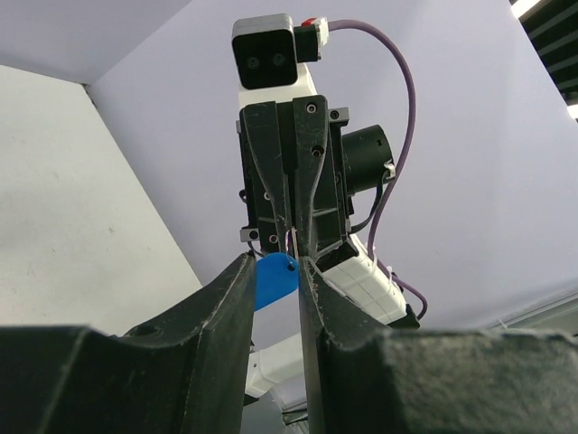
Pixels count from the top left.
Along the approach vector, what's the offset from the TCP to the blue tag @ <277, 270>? It's 0.7 centimeters.
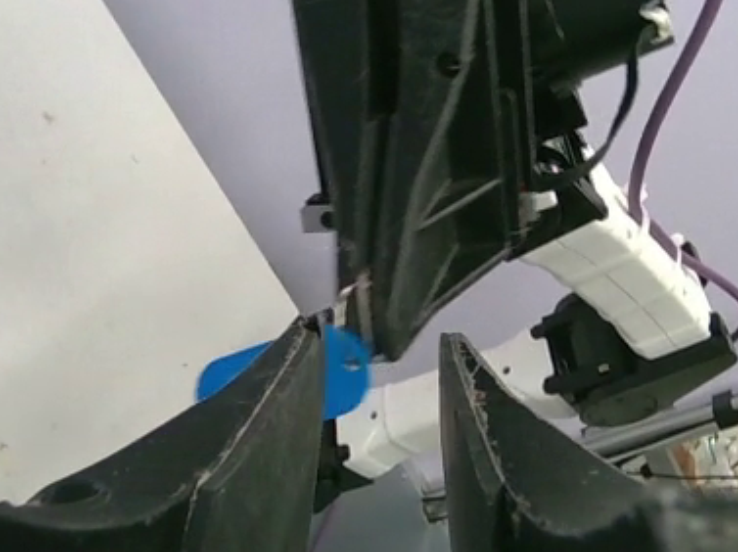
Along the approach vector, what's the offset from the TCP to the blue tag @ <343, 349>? It's 1.5 centimeters.
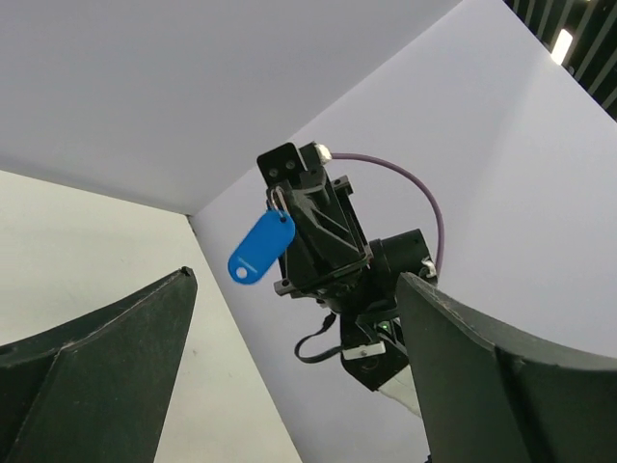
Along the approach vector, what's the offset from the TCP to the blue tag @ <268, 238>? It's 4.7 centimeters.
